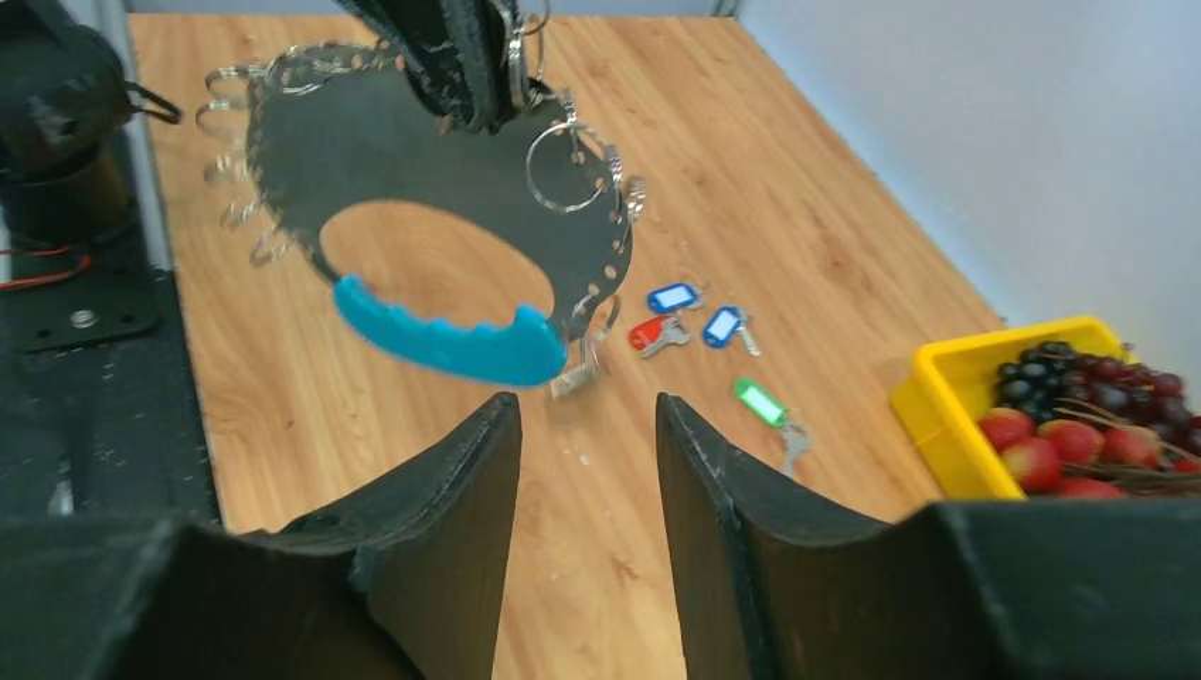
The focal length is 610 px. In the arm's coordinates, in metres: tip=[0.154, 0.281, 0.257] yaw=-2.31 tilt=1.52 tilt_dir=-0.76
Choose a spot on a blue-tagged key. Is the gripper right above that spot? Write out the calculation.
Blue-tagged key: pixel (677, 296)
Going straight down, the gripper lands at: (468, 622)
Error right in the image ≈ 0.142 m
Error up in the image ≈ 0.260 m
Image right, in the arm's axes = (cos(yaw), sin(yaw)) = (cos(-2.31), sin(-2.31)) = (-0.674, -0.739)
Image up, in the arm's axes = (-sin(yaw), cos(yaw)) = (0.739, -0.674)
Move = error right × image right + error up × image up = 0.142 × (-0.674, -0.739) + 0.260 × (0.739, -0.674) = (0.096, -0.280) m
Target = tip + move = (0.154, 0.281) + (0.096, -0.280) = (0.250, 0.001) m
Distance to move = √(0.096² + (-0.280)²) = 0.296 m
Lined up (within 0.02 m)? 0.296 ≥ 0.02, so no
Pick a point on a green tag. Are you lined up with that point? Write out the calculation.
Green tag: pixel (752, 395)
Going straight down, the gripper lands at: (468, 622)
Error right in the image ≈ 0.199 m
Error up in the image ≈ 0.173 m
Image right, in the arm's axes = (cos(yaw), sin(yaw)) = (cos(-2.31), sin(-2.31)) = (-0.674, -0.739)
Image up, in the arm's axes = (-sin(yaw), cos(yaw)) = (0.739, -0.674)
Move = error right × image right + error up × image up = 0.199 × (-0.674, -0.739) + 0.173 × (0.739, -0.674) = (-0.006, -0.264) m
Target = tip + move = (0.154, 0.281) + (-0.006, -0.264) = (0.148, 0.017) m
Distance to move = √((-0.006)² + (-0.264)²) = 0.264 m
Lined up (within 0.02 m)? 0.264 ≥ 0.02, so no
